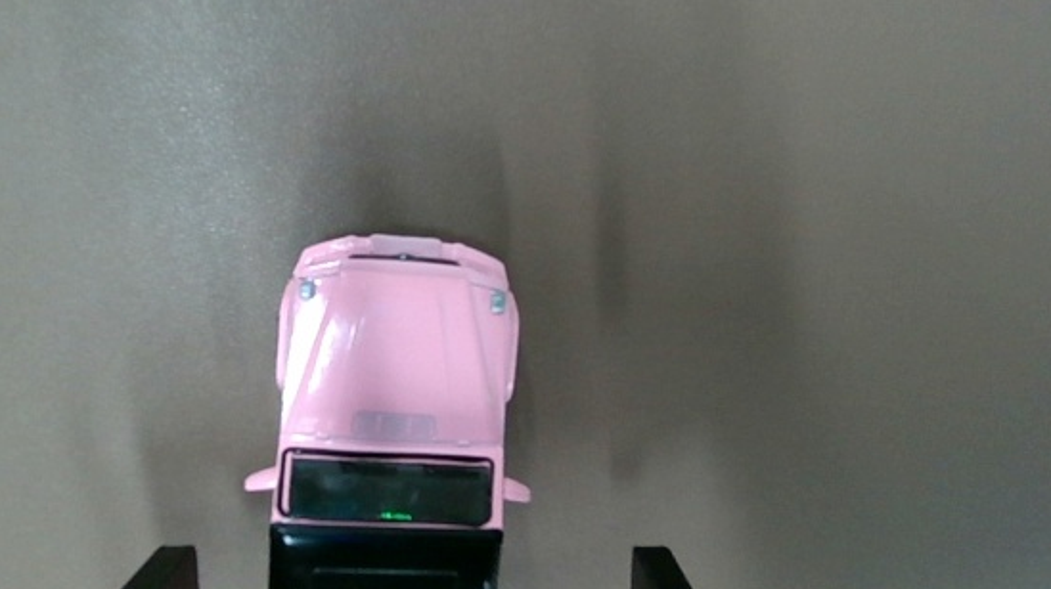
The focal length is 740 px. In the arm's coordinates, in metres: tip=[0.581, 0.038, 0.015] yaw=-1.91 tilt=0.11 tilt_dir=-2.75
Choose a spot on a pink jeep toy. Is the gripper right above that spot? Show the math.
Pink jeep toy: at (391, 490)
Spot straight below the gripper: (416, 560)
Error right in the picture ≈ -0.005 m
Error up in the picture ≈ 0.026 m
Picture right, in the arm's axes = (cos(yaw), sin(yaw)) = (cos(-1.91), sin(-1.91)) = (-0.333, -0.943)
Picture up, in the arm's axes = (-sin(yaw), cos(yaw)) = (0.943, -0.333)
Move = error right × picture right + error up × picture up = -0.005 × (-0.333, -0.943) + 0.026 × (0.943, -0.333) = (0.026, -0.004) m
Target = tip + move = (0.581, 0.038) + (0.026, -0.004) = (0.607, 0.034) m
Length of the move = √(0.026² + (-0.004)²) = 0.026 m
Lined up (within 0.02 m)? 0.026 ≥ 0.02, so no
